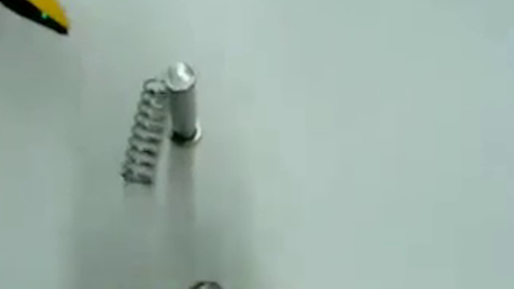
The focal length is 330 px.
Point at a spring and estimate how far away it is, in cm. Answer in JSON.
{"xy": [146, 137], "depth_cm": 16.2}
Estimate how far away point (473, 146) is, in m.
0.174
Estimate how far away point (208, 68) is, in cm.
18.2
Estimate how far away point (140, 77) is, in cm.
17.9
